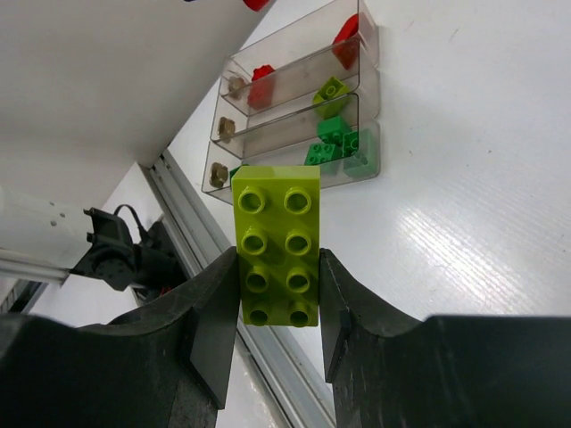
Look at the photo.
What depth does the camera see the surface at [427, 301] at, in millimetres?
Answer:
Roughly 323 millimetres.
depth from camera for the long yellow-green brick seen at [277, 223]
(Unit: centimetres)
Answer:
Roughly 12.6 centimetres.
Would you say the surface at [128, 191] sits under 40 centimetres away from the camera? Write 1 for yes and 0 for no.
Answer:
0
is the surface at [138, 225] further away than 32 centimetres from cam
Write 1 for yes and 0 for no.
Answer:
1
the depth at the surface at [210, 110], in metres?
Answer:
Roughly 0.651 metres.
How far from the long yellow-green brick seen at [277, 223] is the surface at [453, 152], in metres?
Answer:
Roughly 0.293 metres.
